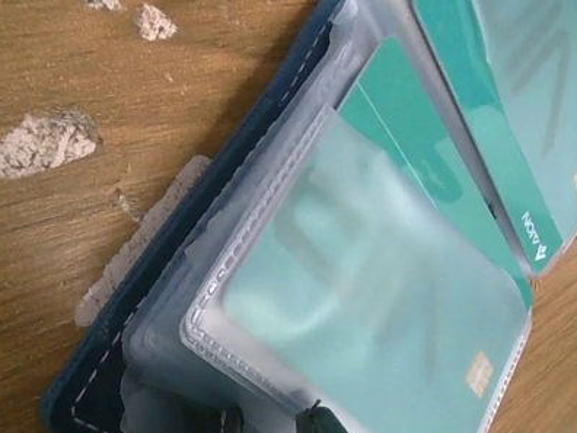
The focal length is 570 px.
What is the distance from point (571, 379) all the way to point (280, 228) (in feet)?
0.563

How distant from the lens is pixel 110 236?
8.0 cm

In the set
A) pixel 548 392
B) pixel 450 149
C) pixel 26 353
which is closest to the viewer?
pixel 26 353

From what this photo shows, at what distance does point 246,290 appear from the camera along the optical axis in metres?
0.082

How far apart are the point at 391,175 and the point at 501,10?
43mm

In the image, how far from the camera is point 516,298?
0.138 m

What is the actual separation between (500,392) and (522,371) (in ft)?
0.166

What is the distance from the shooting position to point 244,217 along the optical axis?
82 millimetres

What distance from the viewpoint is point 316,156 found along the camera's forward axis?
0.088m

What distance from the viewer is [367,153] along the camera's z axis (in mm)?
95

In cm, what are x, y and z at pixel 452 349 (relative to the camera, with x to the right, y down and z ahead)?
(3.4, 2.8, 12.0)

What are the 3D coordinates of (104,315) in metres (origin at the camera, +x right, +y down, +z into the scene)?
(-0.026, 0.014, 0.080)

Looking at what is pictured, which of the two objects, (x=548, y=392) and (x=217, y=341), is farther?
(x=548, y=392)

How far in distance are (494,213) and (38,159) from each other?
0.321 ft

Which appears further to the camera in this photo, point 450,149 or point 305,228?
point 450,149

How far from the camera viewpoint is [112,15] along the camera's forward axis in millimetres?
76

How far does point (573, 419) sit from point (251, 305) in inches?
7.33

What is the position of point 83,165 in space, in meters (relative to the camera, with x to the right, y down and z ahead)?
(-0.028, -0.007, 0.076)

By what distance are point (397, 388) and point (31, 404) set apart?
0.212ft

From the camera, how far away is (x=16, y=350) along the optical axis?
0.240 ft

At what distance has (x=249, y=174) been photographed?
88 mm

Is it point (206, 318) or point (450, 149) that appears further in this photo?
point (450, 149)

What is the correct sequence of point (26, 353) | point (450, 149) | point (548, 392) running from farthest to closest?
point (548, 392) → point (450, 149) → point (26, 353)
